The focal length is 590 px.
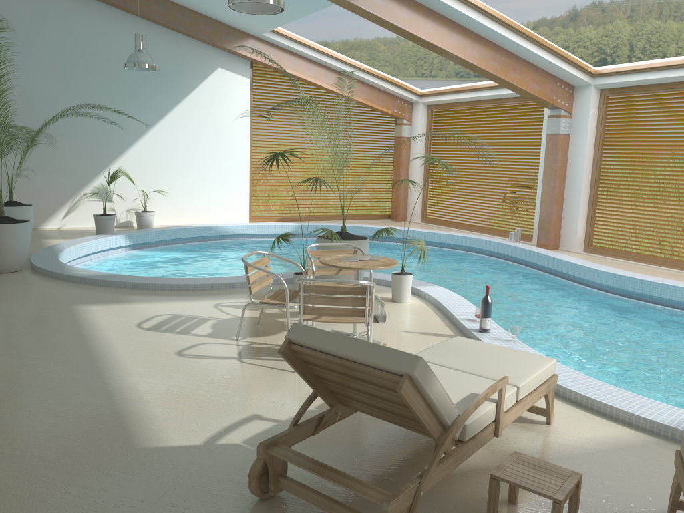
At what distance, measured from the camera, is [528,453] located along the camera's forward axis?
11.1 ft

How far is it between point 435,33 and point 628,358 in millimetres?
5752

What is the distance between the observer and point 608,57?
56.3ft

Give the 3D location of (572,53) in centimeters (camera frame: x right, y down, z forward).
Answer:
(692, -610, 1776)

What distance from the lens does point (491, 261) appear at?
11401 millimetres

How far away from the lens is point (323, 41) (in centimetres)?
2033

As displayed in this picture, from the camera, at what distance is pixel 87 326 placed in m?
5.47

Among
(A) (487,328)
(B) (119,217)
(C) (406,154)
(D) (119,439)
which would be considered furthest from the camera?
(C) (406,154)

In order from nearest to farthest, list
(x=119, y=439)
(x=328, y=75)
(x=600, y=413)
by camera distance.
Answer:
(x=119, y=439) < (x=600, y=413) < (x=328, y=75)

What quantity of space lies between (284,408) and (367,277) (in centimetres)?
407

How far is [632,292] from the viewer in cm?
861

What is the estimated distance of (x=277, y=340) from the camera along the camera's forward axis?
5.26 meters

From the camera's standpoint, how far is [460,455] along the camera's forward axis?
271 cm

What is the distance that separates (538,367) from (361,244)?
12.5 feet

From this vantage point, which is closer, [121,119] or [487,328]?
[487,328]

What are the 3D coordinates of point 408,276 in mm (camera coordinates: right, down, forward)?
(754, 224, 6724)

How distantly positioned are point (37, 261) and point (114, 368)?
14.4 ft

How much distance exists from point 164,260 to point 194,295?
12.3 feet

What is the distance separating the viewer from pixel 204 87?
12.8m

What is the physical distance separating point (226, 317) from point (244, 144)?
27.1ft

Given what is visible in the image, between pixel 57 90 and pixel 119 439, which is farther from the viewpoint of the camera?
pixel 57 90

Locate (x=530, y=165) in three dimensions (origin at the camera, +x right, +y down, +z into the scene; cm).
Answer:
(400, -193, 1261)

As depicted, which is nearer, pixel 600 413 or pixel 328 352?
pixel 328 352
